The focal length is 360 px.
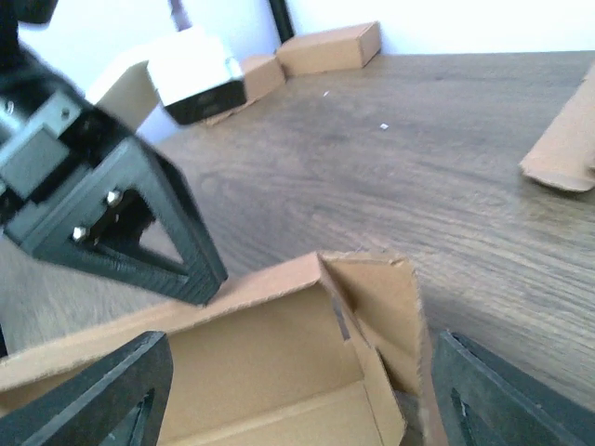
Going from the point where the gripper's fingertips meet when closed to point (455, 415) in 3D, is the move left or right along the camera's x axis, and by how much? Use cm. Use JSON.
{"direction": "right", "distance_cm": 3.5}

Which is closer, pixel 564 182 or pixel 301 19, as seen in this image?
pixel 564 182

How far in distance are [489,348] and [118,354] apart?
0.702 feet

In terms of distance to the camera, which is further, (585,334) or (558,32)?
(558,32)

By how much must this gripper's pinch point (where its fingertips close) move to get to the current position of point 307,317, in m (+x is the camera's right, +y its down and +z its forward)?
(0.005, 0.020, 0.114)

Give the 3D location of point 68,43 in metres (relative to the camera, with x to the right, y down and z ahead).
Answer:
(-0.364, -0.288, 0.575)

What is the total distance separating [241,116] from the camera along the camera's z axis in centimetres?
64.2

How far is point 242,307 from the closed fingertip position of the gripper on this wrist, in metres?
0.075

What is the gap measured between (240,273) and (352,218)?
0.117m

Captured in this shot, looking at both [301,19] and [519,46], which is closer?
[519,46]

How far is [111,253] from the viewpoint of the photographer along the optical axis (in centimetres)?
16.6

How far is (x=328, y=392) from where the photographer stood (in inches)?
8.86

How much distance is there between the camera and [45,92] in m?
0.168

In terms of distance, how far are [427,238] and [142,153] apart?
0.752 ft

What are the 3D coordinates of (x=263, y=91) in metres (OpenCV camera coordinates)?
(-0.061, -0.249, 0.685)

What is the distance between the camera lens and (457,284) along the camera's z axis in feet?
0.843

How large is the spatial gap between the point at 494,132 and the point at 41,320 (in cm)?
51.0

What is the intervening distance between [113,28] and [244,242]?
0.500m

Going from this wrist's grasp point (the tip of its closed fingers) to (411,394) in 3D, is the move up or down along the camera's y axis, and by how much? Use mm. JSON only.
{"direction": "down", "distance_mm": 64}

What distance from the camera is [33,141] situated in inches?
5.63

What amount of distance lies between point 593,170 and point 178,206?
0.321 metres

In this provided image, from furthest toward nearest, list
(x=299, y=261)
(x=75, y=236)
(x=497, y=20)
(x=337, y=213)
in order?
(x=497, y=20), (x=337, y=213), (x=299, y=261), (x=75, y=236)

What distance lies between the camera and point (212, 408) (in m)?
0.224

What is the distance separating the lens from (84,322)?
342 mm

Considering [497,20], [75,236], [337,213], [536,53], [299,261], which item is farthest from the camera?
[497,20]

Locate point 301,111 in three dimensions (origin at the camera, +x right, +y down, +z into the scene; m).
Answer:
(0.010, -0.180, 0.581)

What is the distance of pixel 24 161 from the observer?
0.144m
